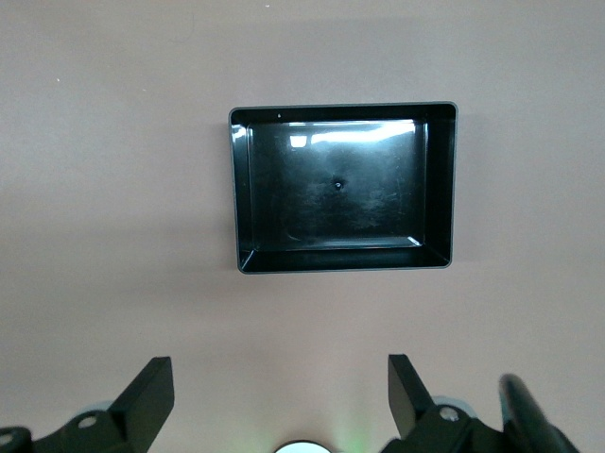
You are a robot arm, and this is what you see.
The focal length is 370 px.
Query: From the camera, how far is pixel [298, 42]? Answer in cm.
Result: 59.1
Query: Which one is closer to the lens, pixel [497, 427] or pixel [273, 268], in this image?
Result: pixel [273, 268]
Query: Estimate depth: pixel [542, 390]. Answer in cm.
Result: 69.6
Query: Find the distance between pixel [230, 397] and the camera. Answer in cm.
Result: 70.4
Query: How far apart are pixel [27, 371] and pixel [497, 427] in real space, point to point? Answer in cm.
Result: 91.8
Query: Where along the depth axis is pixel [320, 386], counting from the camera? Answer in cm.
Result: 69.9
